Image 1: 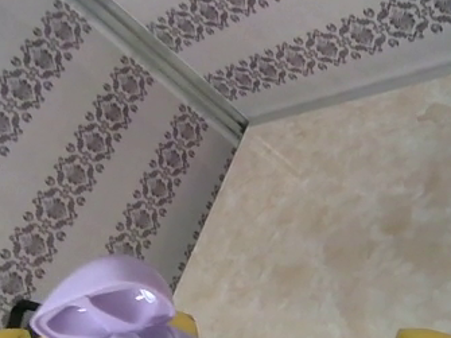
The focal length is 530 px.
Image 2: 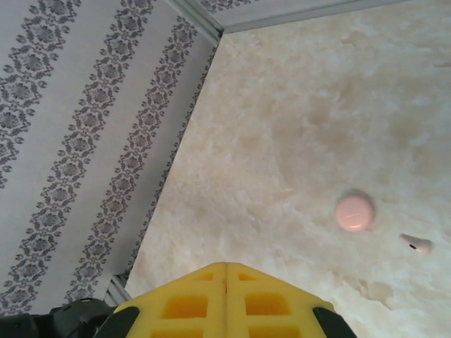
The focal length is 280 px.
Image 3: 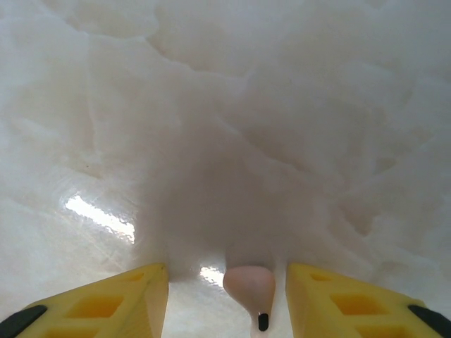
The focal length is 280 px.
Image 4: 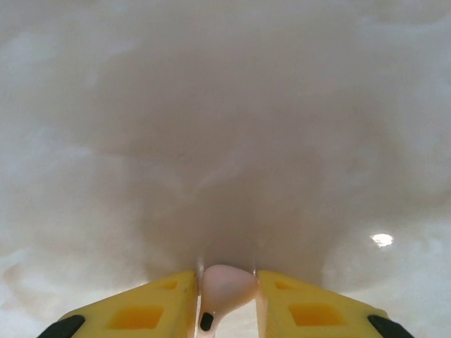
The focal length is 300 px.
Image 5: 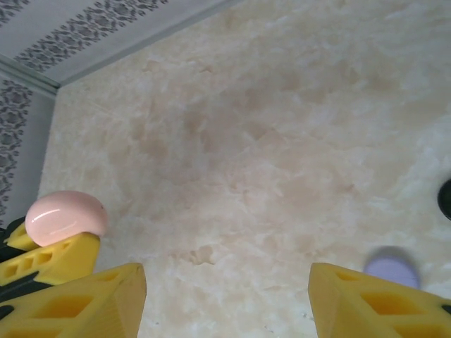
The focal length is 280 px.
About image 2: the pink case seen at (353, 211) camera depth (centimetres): 37
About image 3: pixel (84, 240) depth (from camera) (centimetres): 10
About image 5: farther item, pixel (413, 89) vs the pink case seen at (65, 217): pixel (413, 89)
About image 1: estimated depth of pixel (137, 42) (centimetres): 87
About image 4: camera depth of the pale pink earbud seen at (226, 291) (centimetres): 8
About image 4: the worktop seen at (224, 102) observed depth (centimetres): 8
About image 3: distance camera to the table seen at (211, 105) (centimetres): 8
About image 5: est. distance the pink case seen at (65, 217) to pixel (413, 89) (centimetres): 36
